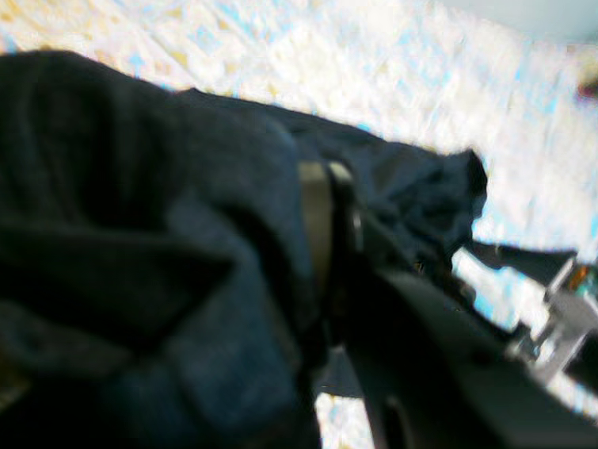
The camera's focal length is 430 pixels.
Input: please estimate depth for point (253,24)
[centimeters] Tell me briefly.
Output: About 43.2 cm from the camera.
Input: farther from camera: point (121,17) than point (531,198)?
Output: Nope
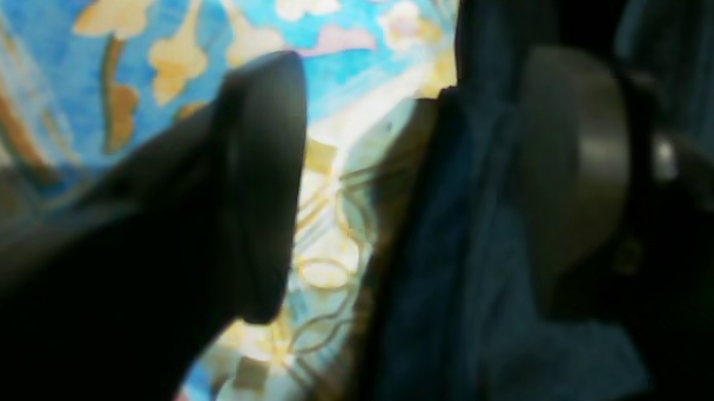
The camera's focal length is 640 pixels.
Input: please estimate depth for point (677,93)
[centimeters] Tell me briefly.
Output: About 13.2 cm from the camera.
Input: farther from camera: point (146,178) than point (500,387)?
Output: Nope
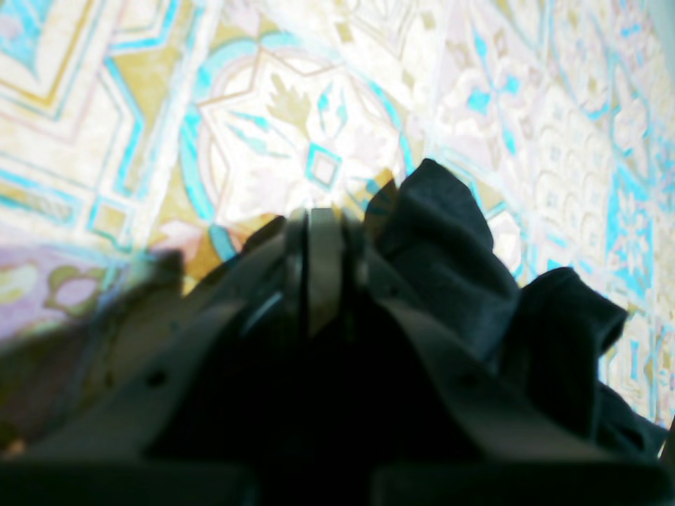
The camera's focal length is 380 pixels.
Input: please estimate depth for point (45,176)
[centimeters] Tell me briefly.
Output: About 9.8 cm from the camera.
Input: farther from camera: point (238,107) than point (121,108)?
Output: Yep
